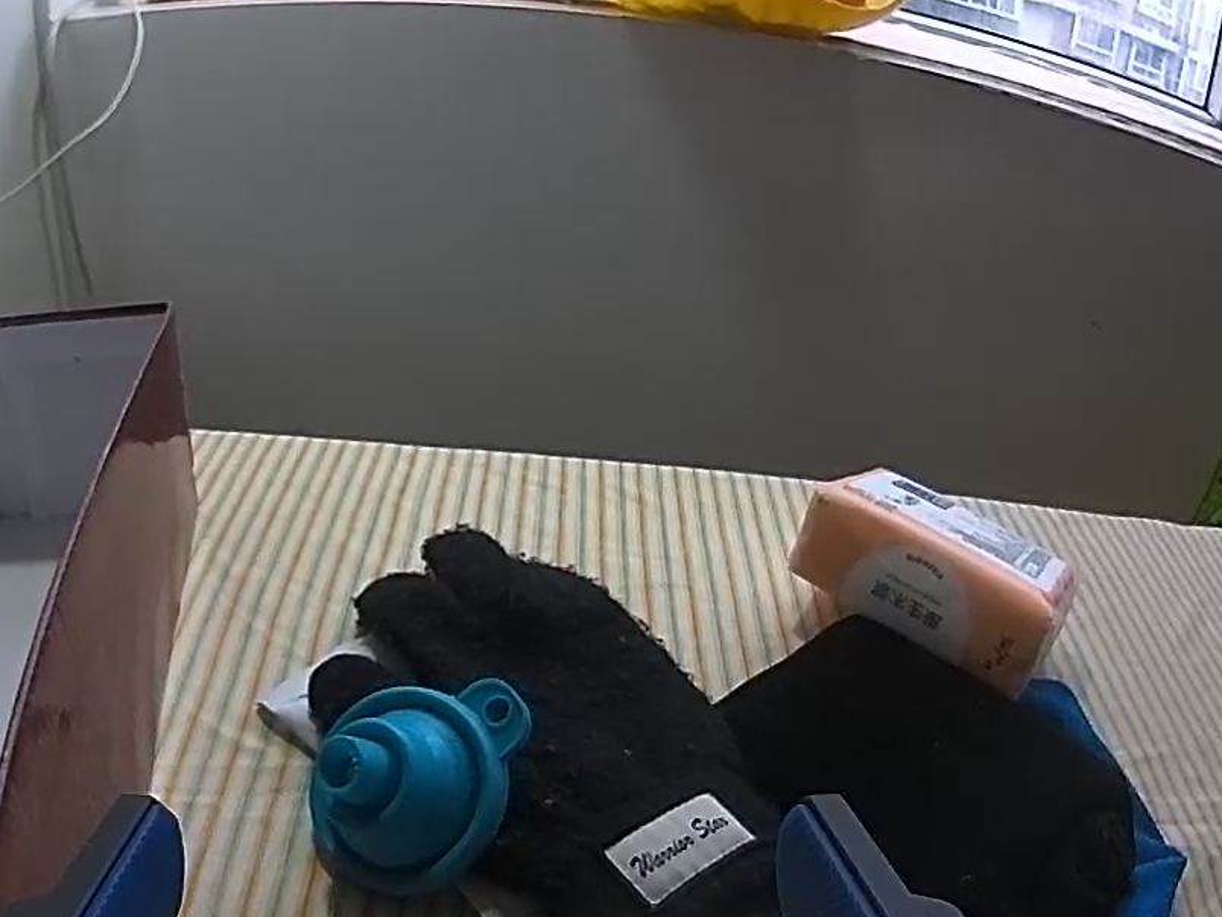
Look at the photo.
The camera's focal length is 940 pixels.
After rotating the frame by 180°, which direction from the black glove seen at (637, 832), left or right, would you look to find the teal silicone funnel?
right
Moving rightward in the image from the teal silicone funnel, is the gripper heading toward or away from the black glove?
toward
